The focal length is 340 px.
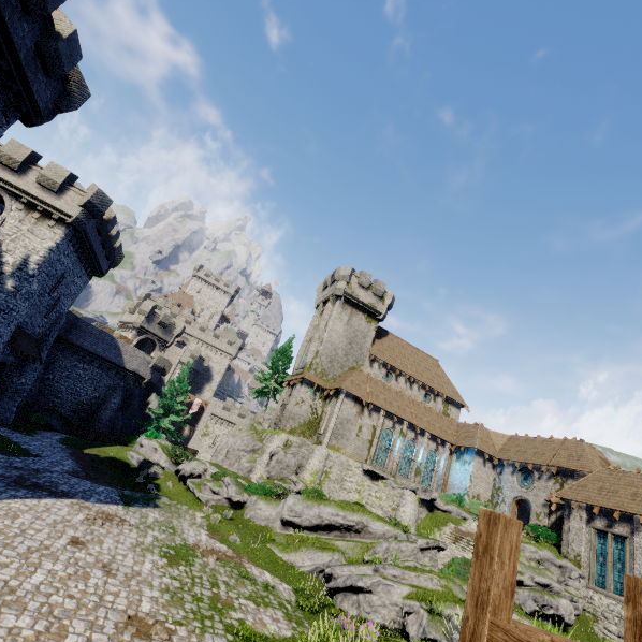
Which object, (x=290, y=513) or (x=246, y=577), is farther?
(x=290, y=513)

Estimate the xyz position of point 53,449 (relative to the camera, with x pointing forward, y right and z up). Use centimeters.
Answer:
(2415, -1917, -919)

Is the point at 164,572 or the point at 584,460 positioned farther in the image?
the point at 584,460

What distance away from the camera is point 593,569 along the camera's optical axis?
927 inches

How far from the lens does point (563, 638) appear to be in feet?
14.0

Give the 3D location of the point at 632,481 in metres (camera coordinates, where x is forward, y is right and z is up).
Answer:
(24.82, 22.01, -11.36)

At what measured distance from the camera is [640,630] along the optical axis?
190 inches

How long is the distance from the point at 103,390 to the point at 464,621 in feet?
143

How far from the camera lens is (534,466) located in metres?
33.0

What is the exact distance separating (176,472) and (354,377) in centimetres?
1865

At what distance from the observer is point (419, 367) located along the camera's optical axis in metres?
44.0

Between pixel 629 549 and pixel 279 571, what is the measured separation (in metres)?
22.6

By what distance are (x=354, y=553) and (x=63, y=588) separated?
14.9 meters

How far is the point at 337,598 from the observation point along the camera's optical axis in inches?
611

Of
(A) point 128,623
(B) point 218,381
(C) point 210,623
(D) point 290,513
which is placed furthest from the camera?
(B) point 218,381

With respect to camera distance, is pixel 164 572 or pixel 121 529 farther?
pixel 121 529

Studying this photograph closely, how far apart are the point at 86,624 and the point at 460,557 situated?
2237 cm

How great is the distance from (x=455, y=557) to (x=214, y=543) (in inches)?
614

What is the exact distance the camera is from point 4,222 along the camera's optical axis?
71.9ft

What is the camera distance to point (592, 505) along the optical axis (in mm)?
24884

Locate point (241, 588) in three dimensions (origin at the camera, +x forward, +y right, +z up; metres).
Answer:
(12.90, -3.03, -10.10)

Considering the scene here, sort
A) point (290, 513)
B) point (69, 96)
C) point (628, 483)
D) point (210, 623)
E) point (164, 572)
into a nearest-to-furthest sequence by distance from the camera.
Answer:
point (210, 623)
point (164, 572)
point (69, 96)
point (290, 513)
point (628, 483)

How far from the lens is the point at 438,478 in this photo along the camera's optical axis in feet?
120
